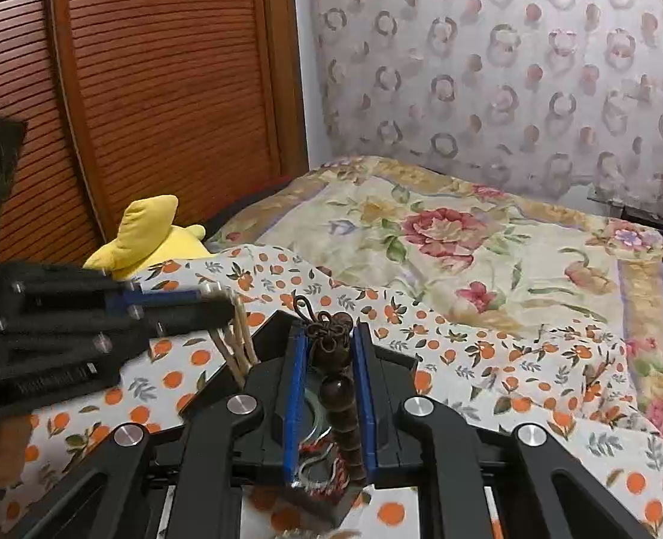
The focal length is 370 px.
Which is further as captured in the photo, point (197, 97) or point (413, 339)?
point (197, 97)

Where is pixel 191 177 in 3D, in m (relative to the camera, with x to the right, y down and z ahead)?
(-0.420, -0.271, 1.026)

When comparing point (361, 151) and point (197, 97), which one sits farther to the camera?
point (361, 151)

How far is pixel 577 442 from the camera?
234mm

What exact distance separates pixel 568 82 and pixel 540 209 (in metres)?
0.885

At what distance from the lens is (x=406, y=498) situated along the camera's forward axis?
8.94 inches

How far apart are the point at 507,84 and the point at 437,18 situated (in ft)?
1.646

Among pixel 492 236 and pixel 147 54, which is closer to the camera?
pixel 147 54

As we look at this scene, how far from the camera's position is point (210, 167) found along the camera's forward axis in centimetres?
107.7

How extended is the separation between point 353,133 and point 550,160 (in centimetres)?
119.6

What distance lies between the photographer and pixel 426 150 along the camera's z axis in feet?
6.565

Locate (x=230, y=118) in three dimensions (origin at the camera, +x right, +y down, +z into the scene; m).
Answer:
(-0.330, -0.485, 1.090)

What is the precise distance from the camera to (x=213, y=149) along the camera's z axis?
1.069 m

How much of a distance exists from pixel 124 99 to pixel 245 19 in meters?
0.525

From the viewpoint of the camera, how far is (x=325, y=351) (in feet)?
0.378

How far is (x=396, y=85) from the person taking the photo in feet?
6.141

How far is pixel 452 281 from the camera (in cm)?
85.7

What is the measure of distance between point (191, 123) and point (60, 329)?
3.311ft

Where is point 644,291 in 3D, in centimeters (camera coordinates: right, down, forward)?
(84.5, 7.8, 73.1)

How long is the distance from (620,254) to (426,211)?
26.08 inches

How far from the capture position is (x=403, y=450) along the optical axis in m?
0.073

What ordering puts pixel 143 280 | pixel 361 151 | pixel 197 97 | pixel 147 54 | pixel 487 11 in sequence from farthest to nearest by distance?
pixel 361 151
pixel 487 11
pixel 197 97
pixel 147 54
pixel 143 280

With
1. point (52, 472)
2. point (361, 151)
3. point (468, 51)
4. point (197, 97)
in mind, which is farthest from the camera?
point (361, 151)
